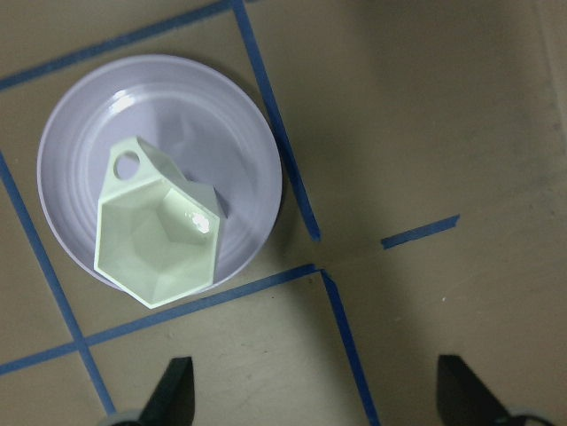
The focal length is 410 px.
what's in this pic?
A pale green hexagonal cup with a holed handle sits on a light purple plate, on a brown surface marked with blue tape.
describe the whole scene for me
The camera looks down at a brown, cardboard-like surface with strips of blue tape laid out in lines. A round pale purple plate is at the upper left, with a light green six-sided cup on it. Dark gripper tips poke in at the bottom edge, and the right side of the surface is mostly empty.
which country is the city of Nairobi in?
Nairobi is in Kenya.
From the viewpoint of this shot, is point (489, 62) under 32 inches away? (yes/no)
Yes.
